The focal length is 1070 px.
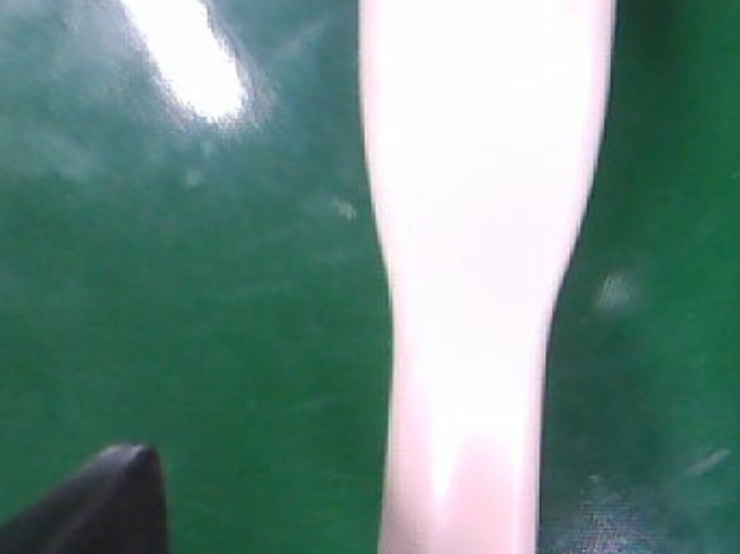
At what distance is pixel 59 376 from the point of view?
0.761 ft

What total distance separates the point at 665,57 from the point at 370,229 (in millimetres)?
69

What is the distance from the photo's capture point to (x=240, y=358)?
0.228 m

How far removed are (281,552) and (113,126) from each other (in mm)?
97

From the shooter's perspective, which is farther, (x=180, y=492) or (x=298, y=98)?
(x=180, y=492)

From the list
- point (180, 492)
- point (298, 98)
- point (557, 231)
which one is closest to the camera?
point (557, 231)

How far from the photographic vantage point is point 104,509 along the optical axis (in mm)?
104

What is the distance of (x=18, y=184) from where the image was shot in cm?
22.4

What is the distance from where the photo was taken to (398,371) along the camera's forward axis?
164 millimetres

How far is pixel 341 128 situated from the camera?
0.215 metres

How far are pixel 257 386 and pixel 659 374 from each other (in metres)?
0.084

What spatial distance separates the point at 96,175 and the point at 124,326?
32 mm

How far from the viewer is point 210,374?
0.753 feet

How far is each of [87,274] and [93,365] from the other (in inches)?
0.76

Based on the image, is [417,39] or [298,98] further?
[298,98]

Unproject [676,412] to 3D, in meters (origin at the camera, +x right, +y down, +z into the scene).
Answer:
(0.065, 0.029, 0.221)

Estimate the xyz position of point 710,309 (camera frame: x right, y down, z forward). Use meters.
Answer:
(0.071, 0.007, 0.216)

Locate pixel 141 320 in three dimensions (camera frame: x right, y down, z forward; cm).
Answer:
(-4.7, 0.9, 22.8)

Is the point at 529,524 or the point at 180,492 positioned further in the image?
the point at 180,492

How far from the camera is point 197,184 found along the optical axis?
0.221m

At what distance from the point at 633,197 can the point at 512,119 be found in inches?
2.55

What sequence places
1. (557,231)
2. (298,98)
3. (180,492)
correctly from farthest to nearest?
(180,492), (298,98), (557,231)

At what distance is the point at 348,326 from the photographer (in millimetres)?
225
